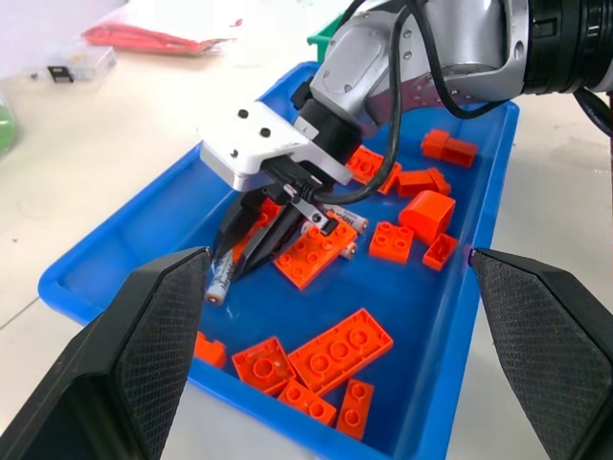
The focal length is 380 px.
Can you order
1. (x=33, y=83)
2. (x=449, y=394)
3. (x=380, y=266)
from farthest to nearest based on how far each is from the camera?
1. (x=33, y=83)
2. (x=380, y=266)
3. (x=449, y=394)

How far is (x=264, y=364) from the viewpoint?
217mm

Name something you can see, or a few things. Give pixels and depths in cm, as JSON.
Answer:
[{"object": "battery", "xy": [221, 278], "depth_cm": 25.7}]

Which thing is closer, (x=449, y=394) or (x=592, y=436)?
(x=592, y=436)

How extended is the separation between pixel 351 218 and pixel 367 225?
16mm

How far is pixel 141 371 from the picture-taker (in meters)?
0.063

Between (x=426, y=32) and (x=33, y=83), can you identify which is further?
(x=33, y=83)

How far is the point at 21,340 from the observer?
24.5cm

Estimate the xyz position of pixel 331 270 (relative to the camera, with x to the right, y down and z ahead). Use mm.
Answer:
(19, 27, 276)

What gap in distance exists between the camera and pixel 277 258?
27.4 cm

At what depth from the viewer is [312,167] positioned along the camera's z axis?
21.5 centimetres

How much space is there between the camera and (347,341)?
22.6cm

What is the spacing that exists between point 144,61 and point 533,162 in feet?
1.728

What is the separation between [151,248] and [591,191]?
387mm

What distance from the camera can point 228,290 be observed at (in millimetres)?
263

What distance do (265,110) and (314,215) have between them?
0.063 metres

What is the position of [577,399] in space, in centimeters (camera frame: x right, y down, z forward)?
(4.5, 2.7, 6.2)

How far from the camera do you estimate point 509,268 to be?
0.084m
